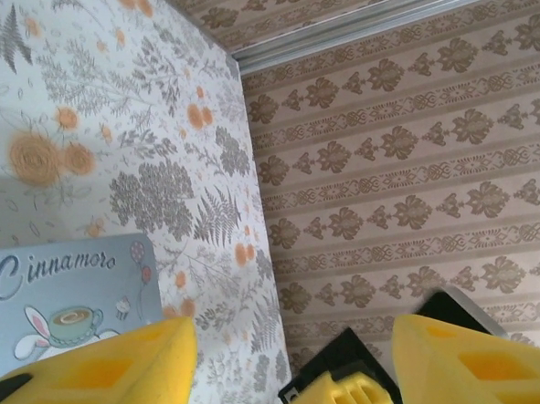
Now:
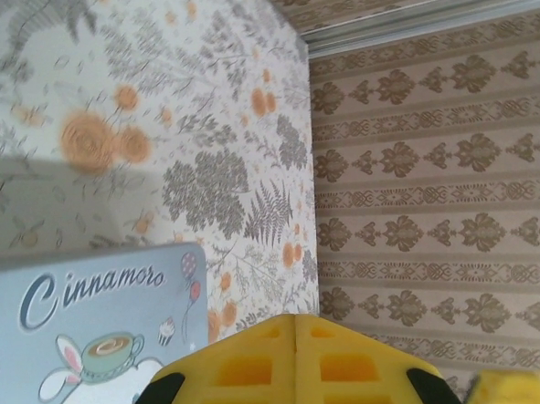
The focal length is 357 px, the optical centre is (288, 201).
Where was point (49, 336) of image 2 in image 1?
[18, 305]
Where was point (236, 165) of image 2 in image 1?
[179, 174]
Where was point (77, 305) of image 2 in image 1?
[40, 281]
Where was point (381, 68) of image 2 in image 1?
[307, 78]
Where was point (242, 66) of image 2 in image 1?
[175, 84]
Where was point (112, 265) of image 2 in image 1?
[68, 250]
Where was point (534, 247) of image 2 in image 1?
[457, 219]
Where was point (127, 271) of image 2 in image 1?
[81, 255]
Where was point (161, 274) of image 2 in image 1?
[112, 259]
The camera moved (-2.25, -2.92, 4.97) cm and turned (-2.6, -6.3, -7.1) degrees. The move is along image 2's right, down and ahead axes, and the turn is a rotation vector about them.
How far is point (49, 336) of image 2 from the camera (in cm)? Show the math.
In image 1: (18, 305)
Lens distortion: small
With the camera's turn undone = (18, 305) rotated by (2.6, 6.3, 7.1) degrees = (69, 252)
Parallax in y = 252 - 336 = -84 px
Pixels from centre = 252 - 201 = 51 px
Depth = (focal length · move down - pixels from centre · move ahead) / parallax = (357 · (-2.92) - 51 · 4.97) / (-84) = (-1042.44 - 253.47) / (-84) = -1295.91 / (-84) = 15.4 cm
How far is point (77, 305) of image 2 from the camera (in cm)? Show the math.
In image 1: (40, 281)
Lens distortion: small
With the camera's turn undone = (40, 281) rotated by (2.6, 6.3, 7.1) degrees = (89, 233)
Parallax in y = 233 - 305 = -72 px
Pixels from centre = 233 - 201 = 32 px
Depth = (focal length · move down - pixels from centre · move ahead) / parallax = (357 · (-2.92) - 32 · 4.97) / (-72) = (-1042.44 - 159.04) / (-72) = -1201.48 / (-72) = 16.7 cm
